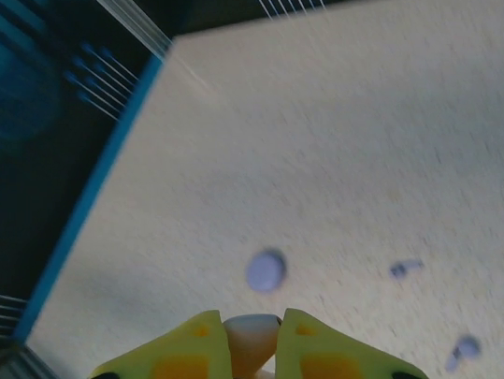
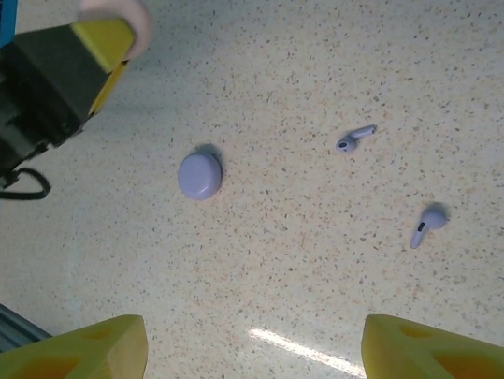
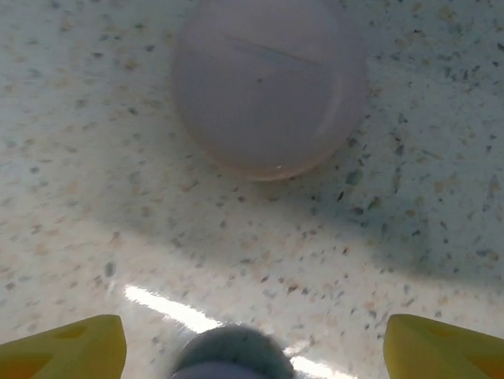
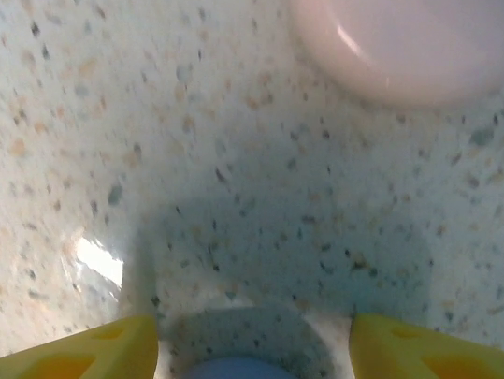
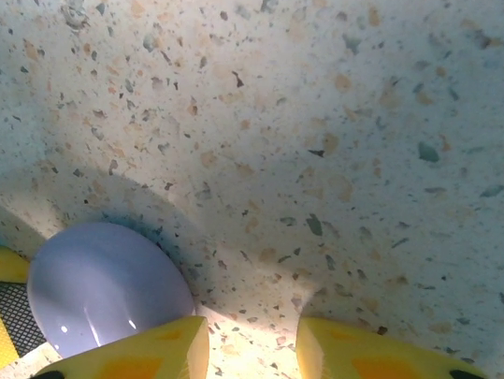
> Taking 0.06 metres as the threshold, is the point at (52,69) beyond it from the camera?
Yes
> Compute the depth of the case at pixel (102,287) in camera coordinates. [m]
0.087 metres
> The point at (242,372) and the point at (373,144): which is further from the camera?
The point at (242,372)
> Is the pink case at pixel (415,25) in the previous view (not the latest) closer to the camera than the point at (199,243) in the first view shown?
Yes
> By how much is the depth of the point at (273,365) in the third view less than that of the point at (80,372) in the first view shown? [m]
0.433 metres
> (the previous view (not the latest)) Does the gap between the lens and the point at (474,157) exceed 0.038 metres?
Yes
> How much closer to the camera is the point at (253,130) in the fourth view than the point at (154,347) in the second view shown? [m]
0.330 metres
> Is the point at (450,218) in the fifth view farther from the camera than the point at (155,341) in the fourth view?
No
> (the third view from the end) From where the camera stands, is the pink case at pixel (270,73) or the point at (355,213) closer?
The pink case at pixel (270,73)
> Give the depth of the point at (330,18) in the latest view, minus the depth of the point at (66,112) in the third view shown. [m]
-0.051 metres
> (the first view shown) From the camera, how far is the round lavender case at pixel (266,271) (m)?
0.437 metres
